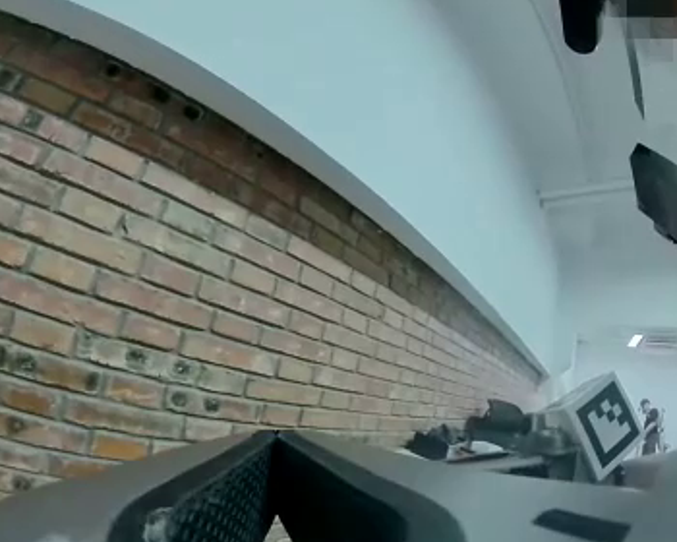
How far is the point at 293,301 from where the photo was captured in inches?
28.22

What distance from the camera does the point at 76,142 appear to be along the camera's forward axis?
15.01 inches

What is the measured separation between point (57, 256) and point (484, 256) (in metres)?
1.457

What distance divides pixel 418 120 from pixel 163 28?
807 mm

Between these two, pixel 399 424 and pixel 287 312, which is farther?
pixel 399 424

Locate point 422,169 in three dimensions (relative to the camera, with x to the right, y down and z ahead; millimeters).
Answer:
(274, -322, 933)

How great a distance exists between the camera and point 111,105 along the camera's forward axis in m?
0.426

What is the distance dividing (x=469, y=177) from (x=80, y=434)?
1.513m

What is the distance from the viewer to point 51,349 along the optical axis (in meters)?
0.335

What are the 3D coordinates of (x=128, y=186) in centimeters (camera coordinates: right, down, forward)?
(-38.7, -16.9, 45.4)

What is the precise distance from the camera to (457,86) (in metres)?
1.300

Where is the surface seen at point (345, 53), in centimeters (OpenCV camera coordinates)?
(4.3, -58.9, 71.5)

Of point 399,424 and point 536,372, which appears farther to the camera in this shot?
point 536,372

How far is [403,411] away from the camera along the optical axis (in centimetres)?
105.8

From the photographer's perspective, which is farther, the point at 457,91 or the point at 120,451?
the point at 457,91

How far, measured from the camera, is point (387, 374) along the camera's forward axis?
3.242 feet

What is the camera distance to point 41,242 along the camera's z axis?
0.336 m

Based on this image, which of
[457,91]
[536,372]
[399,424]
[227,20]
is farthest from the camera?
[536,372]

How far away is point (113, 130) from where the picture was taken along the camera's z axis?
1.413ft

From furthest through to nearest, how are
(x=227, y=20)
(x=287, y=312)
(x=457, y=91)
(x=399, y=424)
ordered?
(x=457, y=91) → (x=399, y=424) → (x=287, y=312) → (x=227, y=20)

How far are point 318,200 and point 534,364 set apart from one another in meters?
2.908

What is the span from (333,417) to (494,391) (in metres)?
1.585

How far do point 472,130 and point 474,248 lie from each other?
597 mm
